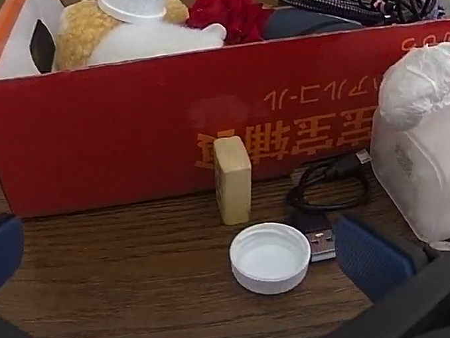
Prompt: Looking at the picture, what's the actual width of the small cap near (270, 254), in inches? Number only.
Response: 1.2

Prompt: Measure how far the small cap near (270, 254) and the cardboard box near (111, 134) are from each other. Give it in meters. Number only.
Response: 0.078

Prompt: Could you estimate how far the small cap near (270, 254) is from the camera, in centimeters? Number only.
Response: 17.7

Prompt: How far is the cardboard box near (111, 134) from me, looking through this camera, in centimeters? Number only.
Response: 19.8

